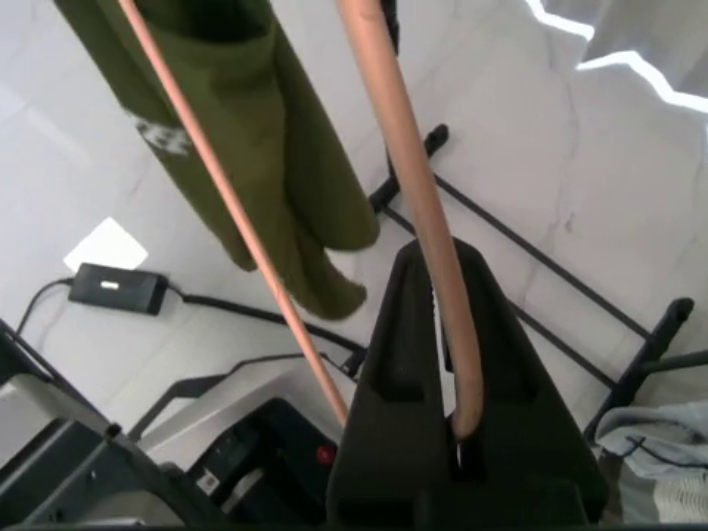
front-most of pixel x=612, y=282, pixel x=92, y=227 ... Pixel x=612, y=282
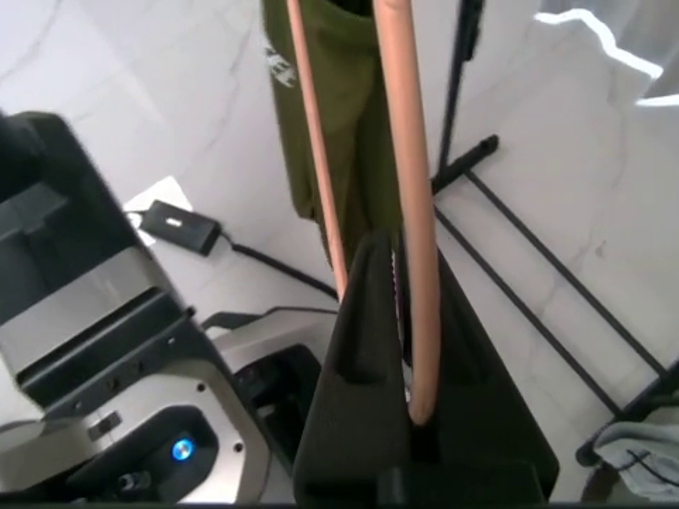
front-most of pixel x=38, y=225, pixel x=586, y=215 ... Pixel x=38, y=225
